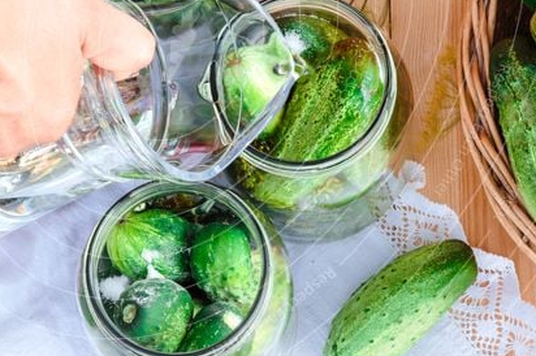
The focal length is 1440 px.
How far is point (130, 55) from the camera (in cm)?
61.2
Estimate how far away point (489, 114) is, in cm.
69.2
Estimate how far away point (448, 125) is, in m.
0.781
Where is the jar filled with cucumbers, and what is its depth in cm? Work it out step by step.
Location: (327, 124)
Opposite edges: (308, 241), (345, 4)
Size in pixels = √((345 − 308)² + (241 − 4)²) = 240 px
True size ≈ 11.5 cm
Distance = focal length × true size / size in pixels = 1440 × 11.5 / 240 = 69.0 cm
